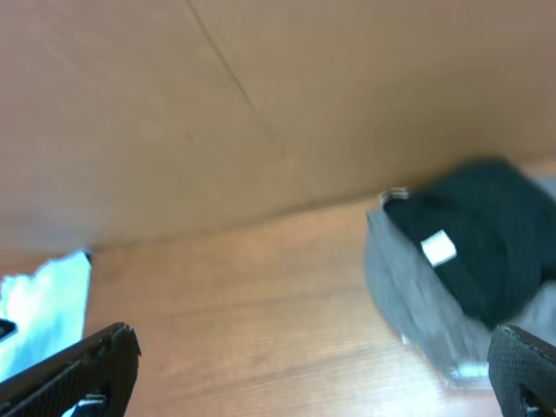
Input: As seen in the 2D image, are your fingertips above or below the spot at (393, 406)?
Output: above
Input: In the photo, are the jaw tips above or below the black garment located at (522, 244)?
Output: below
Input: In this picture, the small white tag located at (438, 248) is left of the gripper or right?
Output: right
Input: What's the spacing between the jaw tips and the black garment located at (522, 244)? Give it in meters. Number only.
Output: 0.408
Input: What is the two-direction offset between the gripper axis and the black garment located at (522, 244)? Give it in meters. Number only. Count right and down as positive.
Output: [0.237, 0.145]
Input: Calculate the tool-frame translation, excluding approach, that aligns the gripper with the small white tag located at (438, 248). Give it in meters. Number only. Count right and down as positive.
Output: [0.155, 0.172]
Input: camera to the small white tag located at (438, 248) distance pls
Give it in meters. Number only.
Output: 0.472
